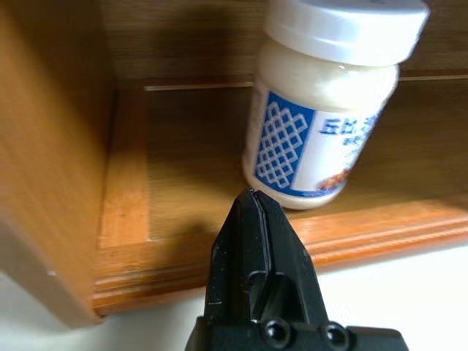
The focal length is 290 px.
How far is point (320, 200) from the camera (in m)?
0.142
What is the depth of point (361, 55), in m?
0.092
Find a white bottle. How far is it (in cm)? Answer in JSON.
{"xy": [330, 55], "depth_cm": 9.3}
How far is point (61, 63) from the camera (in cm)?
10.3
